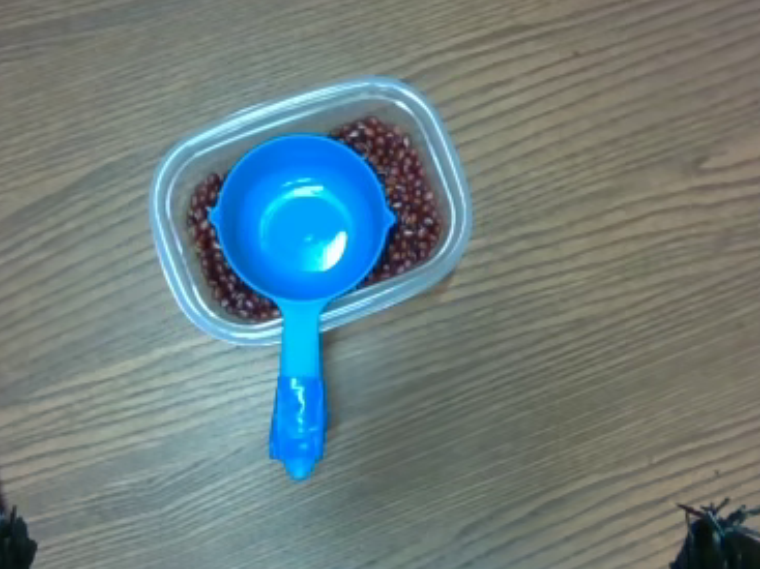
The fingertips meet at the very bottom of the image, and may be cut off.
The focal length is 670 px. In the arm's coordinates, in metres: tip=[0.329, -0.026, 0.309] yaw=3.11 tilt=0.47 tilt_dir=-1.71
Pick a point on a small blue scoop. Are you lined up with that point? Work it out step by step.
Small blue scoop: at (303, 220)
Where the gripper would land: (328, 390)
Offset right in the picture ≈ -0.016 m
Offset up in the picture ≈ 0.099 m
Picture right, in the arm's axes = (cos(yaw), sin(yaw)) = (cos(3.11), sin(3.11)) = (-1.000, 0.032)
Picture up, in the arm's axes = (-sin(yaw), cos(yaw)) = (-0.032, -1.000)
Move = offset right × picture right + offset up × picture up = -0.016 × (-1.000, 0.032) + 0.099 × (-0.032, -1.000) = (0.013, -0.100) m
Target = tip + move = (0.329, -0.026) + (0.013, -0.100) = (0.342, -0.126) m
Distance to move = √(0.013² + (-0.100)²) = 0.101 m
Lined up (within 0.02 m)? 0.101 ≥ 0.02, so no
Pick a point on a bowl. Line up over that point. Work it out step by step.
Bowl: at (330, 106)
Where the gripper would land: (328, 390)
Offset right in the picture ≈ -0.002 m
Offset up in the picture ≈ 0.152 m
Picture right, in the arm's axes = (cos(yaw), sin(yaw)) = (cos(3.11), sin(3.11)) = (-1.000, 0.032)
Picture up, in the arm's axes = (-sin(yaw), cos(yaw)) = (-0.032, -1.000)
Move = offset right × picture right + offset up × picture up = -0.002 × (-1.000, 0.032) + 0.152 × (-0.032, -1.000) = (-0.003, -0.152) m
Target = tip + move = (0.329, -0.026) + (-0.003, -0.152) = (0.326, -0.178) m
Distance to move = √((-0.003)² + (-0.152)²) = 0.152 m
Lined up before the move (within 0.02 m)? 0.152 ≥ 0.02, so no
